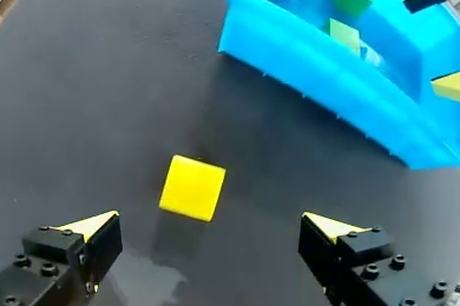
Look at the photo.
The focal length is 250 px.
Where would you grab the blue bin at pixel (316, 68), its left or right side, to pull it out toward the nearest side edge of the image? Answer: Right.
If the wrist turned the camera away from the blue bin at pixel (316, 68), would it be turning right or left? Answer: Left.
